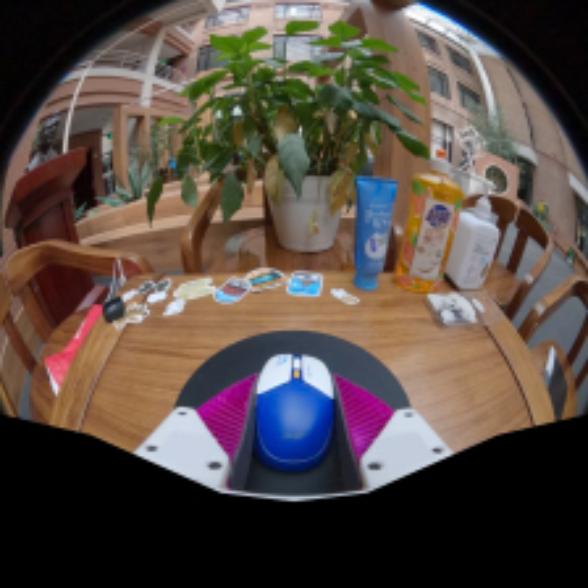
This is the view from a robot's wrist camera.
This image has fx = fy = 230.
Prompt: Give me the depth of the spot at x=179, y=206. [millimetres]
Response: approx. 1583 mm

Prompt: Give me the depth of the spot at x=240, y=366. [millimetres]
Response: approx. 217 mm

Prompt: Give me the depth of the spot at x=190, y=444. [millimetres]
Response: approx. 71 mm

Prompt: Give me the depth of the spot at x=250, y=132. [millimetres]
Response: approx. 530 mm

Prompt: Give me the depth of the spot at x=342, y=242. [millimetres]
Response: approx. 871 mm

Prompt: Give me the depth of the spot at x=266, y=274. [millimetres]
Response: approx. 360 mm

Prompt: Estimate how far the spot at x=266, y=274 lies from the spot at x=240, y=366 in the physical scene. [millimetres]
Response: approx. 176 mm

